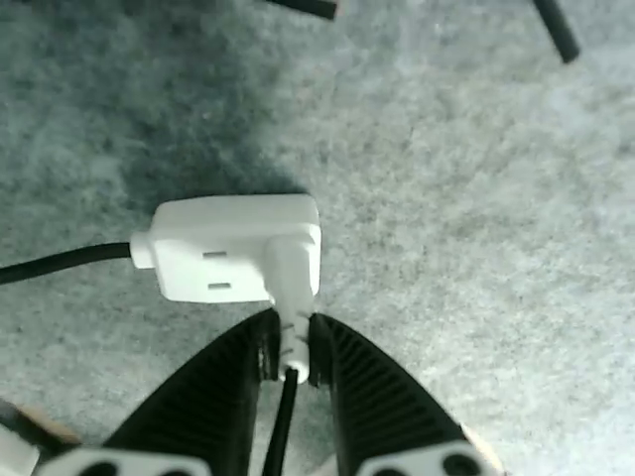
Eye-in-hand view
Of the spot at (207, 127) and the seated plug located at (293, 262), the camera is farther from the seated plug located at (293, 262).
Of the spot at (584, 207) and the spot at (488, 86), the camera is farther from the spot at (584, 207).
The camera sees the spot at (583, 131) at a depth of 112 millimeters.
